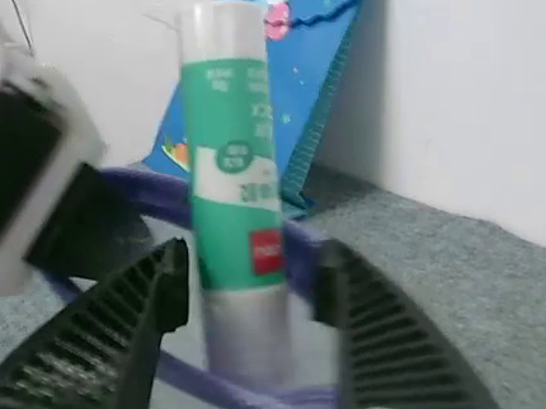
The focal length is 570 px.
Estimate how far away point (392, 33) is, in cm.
50.0
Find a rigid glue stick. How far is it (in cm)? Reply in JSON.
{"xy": [225, 85], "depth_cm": 12.8}
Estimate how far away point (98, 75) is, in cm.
96.0
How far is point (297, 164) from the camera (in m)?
0.54
